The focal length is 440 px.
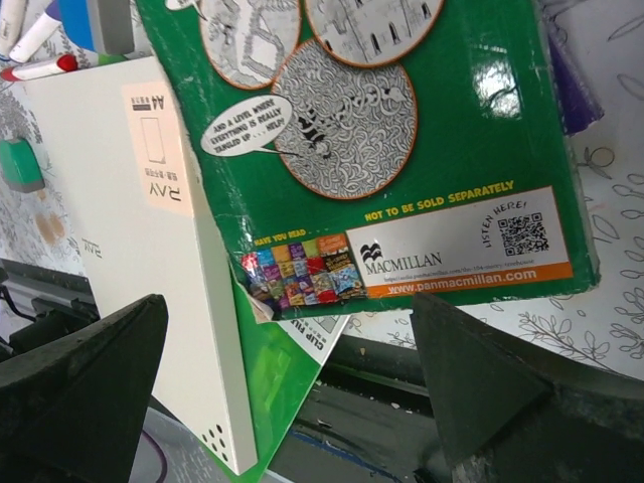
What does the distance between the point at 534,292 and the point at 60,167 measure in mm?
404

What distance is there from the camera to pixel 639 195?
154mm

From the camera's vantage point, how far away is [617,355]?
0.588 feet

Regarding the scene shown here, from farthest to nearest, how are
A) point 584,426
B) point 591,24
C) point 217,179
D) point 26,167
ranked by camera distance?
point 26,167, point 217,179, point 591,24, point 584,426

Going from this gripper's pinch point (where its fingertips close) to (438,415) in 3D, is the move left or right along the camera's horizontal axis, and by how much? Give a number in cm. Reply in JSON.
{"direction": "right", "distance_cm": 4.5}

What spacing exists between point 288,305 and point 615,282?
0.411 ft

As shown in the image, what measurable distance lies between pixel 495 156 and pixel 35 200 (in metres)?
0.500

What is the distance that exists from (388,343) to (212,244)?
124mm

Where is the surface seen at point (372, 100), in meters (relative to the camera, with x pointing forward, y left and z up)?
(0.141, -0.016, 0.045)

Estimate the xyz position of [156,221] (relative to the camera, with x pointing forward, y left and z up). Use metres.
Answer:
(0.294, 0.115, 0.014)

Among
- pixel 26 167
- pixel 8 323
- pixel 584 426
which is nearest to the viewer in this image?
pixel 584 426

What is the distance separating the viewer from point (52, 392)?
0.075m

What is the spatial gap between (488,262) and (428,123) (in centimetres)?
4.8

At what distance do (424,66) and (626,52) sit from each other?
66 millimetres

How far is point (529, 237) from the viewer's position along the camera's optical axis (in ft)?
0.437

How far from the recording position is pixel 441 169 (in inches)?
5.44

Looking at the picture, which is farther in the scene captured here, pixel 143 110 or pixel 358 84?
pixel 143 110

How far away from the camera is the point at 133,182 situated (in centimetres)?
29.8

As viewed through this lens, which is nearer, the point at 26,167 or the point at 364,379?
the point at 364,379

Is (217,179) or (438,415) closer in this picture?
(438,415)

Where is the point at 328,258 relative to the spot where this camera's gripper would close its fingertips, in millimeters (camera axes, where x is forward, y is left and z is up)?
(21, -14, 14)

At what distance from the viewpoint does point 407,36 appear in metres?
0.129

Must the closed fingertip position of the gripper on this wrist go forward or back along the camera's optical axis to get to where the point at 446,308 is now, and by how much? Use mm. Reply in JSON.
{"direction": "back", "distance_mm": 26}

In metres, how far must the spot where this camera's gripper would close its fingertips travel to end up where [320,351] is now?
0.115

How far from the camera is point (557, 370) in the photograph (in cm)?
8.1

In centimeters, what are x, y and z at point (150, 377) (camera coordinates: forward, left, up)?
(12.8, 5.2, -4.1)

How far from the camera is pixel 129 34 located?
265mm
